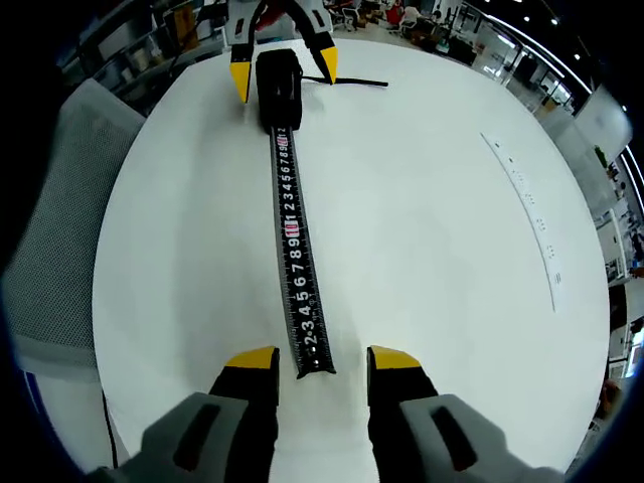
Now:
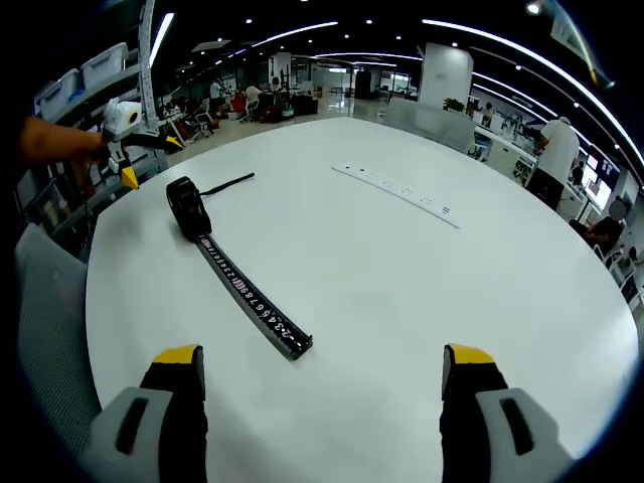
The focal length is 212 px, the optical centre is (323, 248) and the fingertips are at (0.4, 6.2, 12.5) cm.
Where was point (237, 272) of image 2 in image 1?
[300, 207]
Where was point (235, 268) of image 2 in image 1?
[300, 199]
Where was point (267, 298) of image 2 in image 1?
[315, 271]
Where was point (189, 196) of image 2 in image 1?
[284, 74]
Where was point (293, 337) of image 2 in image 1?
[315, 351]
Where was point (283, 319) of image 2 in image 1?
[318, 318]
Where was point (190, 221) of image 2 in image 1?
[273, 106]
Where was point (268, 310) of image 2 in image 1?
[307, 292]
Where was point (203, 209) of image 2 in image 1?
[298, 96]
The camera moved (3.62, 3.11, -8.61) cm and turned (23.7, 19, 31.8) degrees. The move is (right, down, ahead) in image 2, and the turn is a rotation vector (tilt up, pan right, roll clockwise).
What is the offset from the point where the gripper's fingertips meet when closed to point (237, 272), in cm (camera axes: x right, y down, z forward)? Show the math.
Match in image 1: (300, 207)
Lens distortion: small
With the camera's turn undone = (300, 207) rotated by (-23.7, -19, -31.8) degrees = (229, 335)
Disparity in y = 335 − 272 = 63 px
Pixels from centre = 335 − 248 = 87 px
Depth = (focal length × move down − pixels from centre × move ahead) / disparity = (212 × 3.11 − 87 × (-8.61)) / 63 = (659.32 − (-749.07)) / 63 = 1408.39 / 63 = 22.4 cm
Right of the camera ≈ -9.7 cm
Down from the camera ≈ 2.7 cm
Offset = (right, down, depth) − fingertips = (-9.7, 2.7, 22.4) − (0.4, 6.2, 12.5) = (-10.1, -3.5, 9.9) cm
If I closed now, would that point be between the fingertips? no
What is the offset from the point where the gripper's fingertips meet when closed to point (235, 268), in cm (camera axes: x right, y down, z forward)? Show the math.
Match in image 1: (300, 199)
Lens distortion: small
With the camera's turn undone = (300, 199) rotated by (-23.7, -19, -31.8) degrees = (225, 327)
Disparity in y = 327 − 268 = 59 px
Pixels from centre = 327 − 248 = 79 px
Depth = (focal length × move down − pixels from centre × move ahead) / disparity = (212 × 3.11 − 79 × (-8.61)) / 59 = (659.32 − (-680.19)) / 59 = 1339.51 / 59 = 22.7 cm
Right of the camera ≈ -10.0 cm
Down from the camera ≈ 2.3 cm
Offset = (right, down, depth) − fingertips = (-10.0, 2.3, 22.7) − (0.4, 6.2, 12.5) = (-10.4, -3.9, 10.2) cm
If I closed now, would that point be between the fingertips? no
